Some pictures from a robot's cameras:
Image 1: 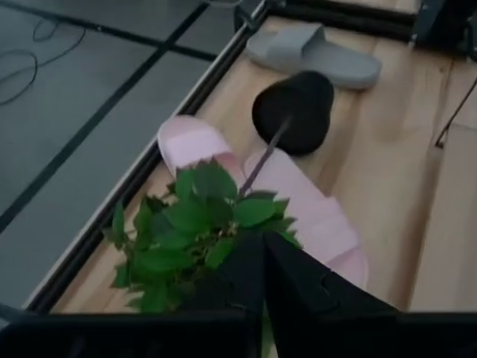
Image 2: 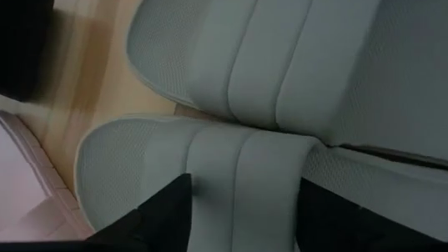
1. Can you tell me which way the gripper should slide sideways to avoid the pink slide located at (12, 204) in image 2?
Right
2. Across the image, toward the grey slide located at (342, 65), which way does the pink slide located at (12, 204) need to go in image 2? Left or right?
Right
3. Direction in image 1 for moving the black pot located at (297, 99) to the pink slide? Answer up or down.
Down
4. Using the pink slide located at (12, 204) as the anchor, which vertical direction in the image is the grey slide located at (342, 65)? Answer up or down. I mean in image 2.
Up
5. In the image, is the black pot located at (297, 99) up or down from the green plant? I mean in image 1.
Up
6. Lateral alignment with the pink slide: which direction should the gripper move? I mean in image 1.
Right
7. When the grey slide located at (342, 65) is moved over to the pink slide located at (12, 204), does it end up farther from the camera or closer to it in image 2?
Farther
